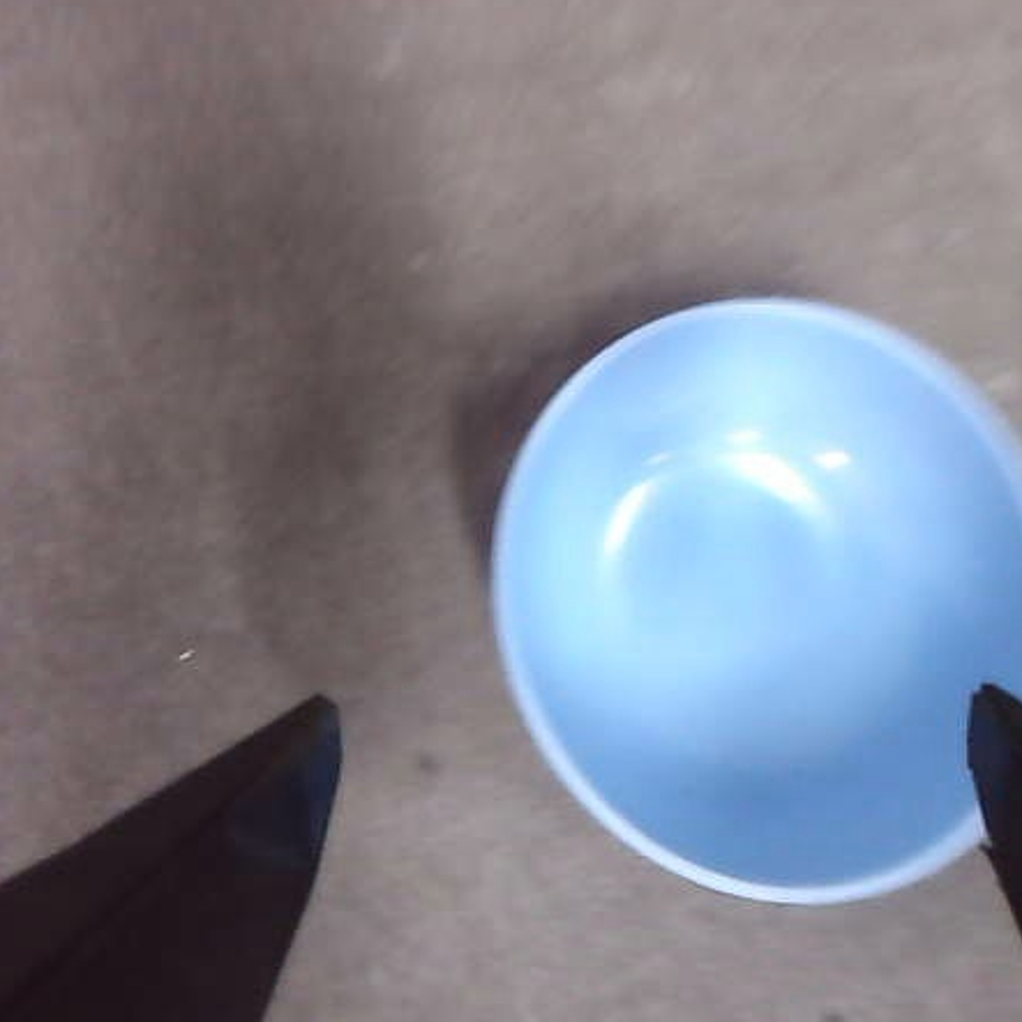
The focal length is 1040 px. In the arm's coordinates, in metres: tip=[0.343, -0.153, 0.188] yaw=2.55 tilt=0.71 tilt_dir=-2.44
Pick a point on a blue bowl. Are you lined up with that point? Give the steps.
Blue bowl: pixel (780, 594)
Spot straight below the gripper: (555, 763)
Gap right in the picture ≈ 0.065 m
Gap up in the picture ≈ 0.046 m
Picture right, in the arm's axes = (cos(yaw), sin(yaw)) = (cos(2.55), sin(2.55)) = (-0.830, 0.558)
Picture up, in the arm's axes = (-sin(yaw), cos(yaw)) = (-0.558, -0.830)
Move = gap right × picture right + gap up × picture up = 0.065 × (-0.830, 0.558) + 0.046 × (-0.558, -0.830) = (-0.080, -0.002) m
Goal = tip + move = (0.343, -0.153) + (-0.080, -0.002) = (0.263, -0.155) m
Distance to move = √((-0.080)² + (-0.002)²) = 0.080 m
Lined up (within 0.02 m)? 0.080 ≥ 0.02, so no
